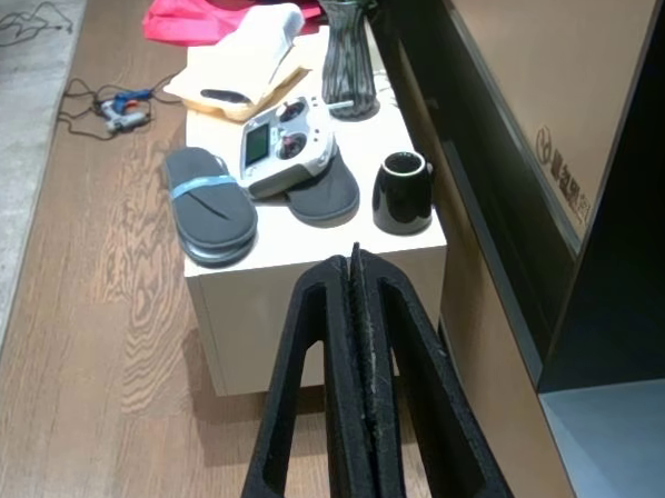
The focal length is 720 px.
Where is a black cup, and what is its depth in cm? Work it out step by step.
Location: (406, 172)
Opposite edges: (402, 151), (402, 233)
Apparent span = 233 - 151 = 82 px
Actual span ~ 11.8 cm
Depth = focal length * actual span / apparent span = 720 * 11.8 / 82 = 103.6 cm
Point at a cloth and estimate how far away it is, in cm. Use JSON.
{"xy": [198, 8], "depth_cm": 153.5}
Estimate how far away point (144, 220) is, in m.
1.74
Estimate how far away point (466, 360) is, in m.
1.20
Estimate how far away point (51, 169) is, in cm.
190.8
